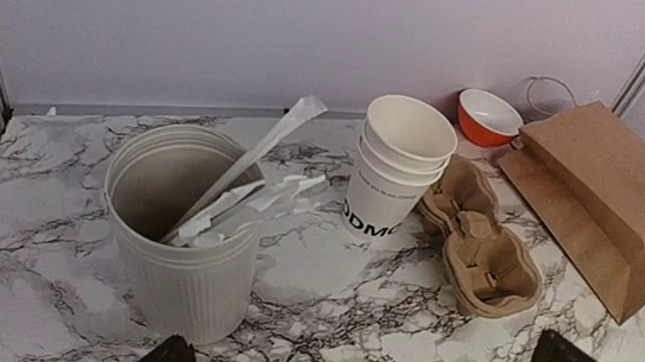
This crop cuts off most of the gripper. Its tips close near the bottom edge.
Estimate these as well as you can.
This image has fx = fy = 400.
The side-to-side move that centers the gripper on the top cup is 5.0cm to the right.
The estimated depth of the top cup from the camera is 39.2cm.
